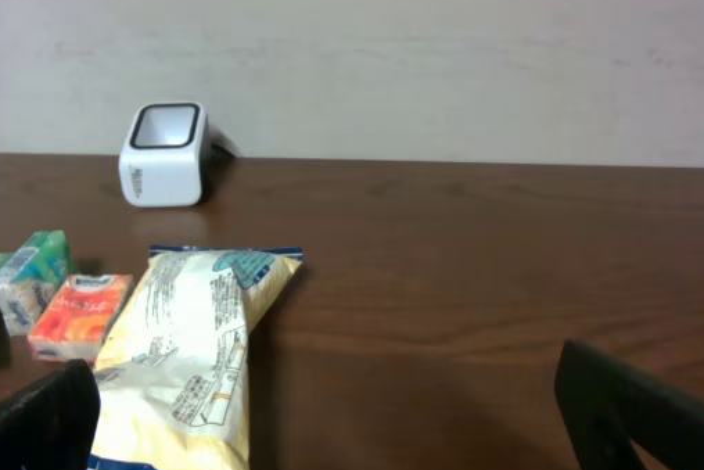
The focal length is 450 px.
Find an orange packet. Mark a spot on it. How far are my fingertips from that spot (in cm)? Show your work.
Where the fingertips would meet: pixel (315, 393), depth ≈ 9.5 cm
Orange packet: pixel (88, 304), depth ≈ 32.6 cm
Forward = object depth - fingertip depth = 32.6 - 9.5 = 23.1 cm
Right of the fingertips ≈ -16.6 cm
Down from the fingertips ≈ 2.1 cm
Straight-line distance = √(forward² + right² + down²) = √(23.1² + (-16.6)² + 2.1²) = 28.5 cm
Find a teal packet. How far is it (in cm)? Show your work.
Location: (25, 283)
Edge pixels: (2, 313), (67, 243)
Apparent span = √((67 - 2)² + (313 - 243)²) = 96 px
Real span ≈ 7.0 cm
Depth = focal length × real span / apparent span = 450 × 7.0 / 96 = 32.8 cm
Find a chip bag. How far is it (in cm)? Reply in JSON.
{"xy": [171, 363], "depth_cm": 26.2}
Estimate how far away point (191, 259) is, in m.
0.322
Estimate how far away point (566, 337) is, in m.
0.326
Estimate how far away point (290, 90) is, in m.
0.575
